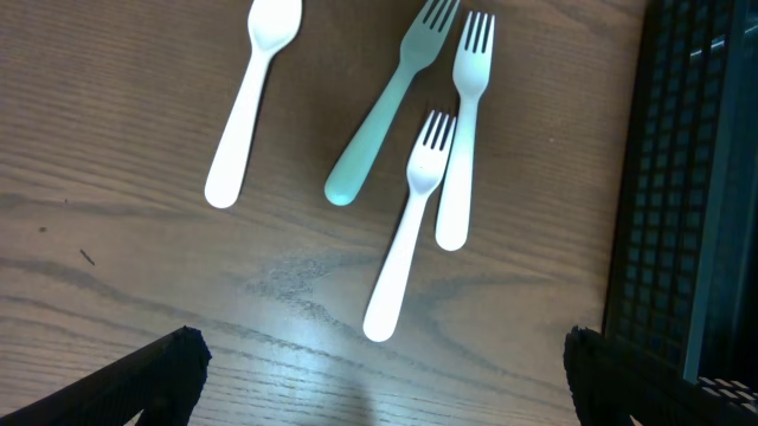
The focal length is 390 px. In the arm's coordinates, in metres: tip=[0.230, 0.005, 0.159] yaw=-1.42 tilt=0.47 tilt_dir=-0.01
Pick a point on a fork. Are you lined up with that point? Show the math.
Fork: pixel (430, 153)
Spot straight below the gripper: (359, 265)
Error right in the image ~ 0.048 m
Error up in the image ~ 0.078 m
Image right, in the arm's axes = (cos(yaw), sin(yaw)) = (cos(-1.42), sin(-1.42)) = (0.150, -0.989)
Image up, in the arm's axes = (-sin(yaw), cos(yaw)) = (0.989, 0.150)
Move = error right * image right + error up * image up = 0.048 * (0.150, -0.989) + 0.078 * (0.989, 0.150) = (0.084, -0.036) m
New position = tip + move = (0.230, 0.005) + (0.084, -0.036) = (0.314, -0.031) m
Distance to move = sqrt(0.084**2 + (-0.036)**2) = 0.091 m
Lined up (within 0.02 m)? 0.091 >= 0.02, so no
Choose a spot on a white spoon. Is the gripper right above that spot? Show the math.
White spoon: pixel (275, 17)
Spot straight below the gripper: (359, 265)
Error right in the image ~ -0.058 m
Error up in the image ~ 0.166 m
Image right, in the arm's axes = (cos(yaw), sin(yaw)) = (cos(-1.42), sin(-1.42)) = (0.150, -0.989)
Image up, in the arm's axes = (-sin(yaw), cos(yaw)) = (0.989, 0.150)
Move = error right * image right + error up * image up = -0.058 * (0.150, -0.989) + 0.166 * (0.989, 0.150) = (0.155, 0.082) m
New position = tip + move = (0.230, 0.005) + (0.155, 0.082) = (0.385, 0.087) m
Distance to move = sqrt(0.155**2 + 0.082**2) = 0.175 m
Lined up (within 0.02 m)? 0.175 >= 0.02, so no
